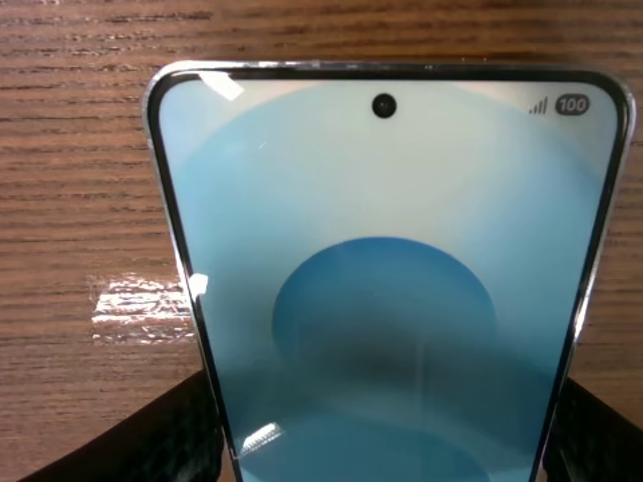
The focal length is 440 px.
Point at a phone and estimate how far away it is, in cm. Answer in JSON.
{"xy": [387, 189], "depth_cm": 6.9}
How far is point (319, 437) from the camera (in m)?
0.092
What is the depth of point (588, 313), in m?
0.092
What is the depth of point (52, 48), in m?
0.066
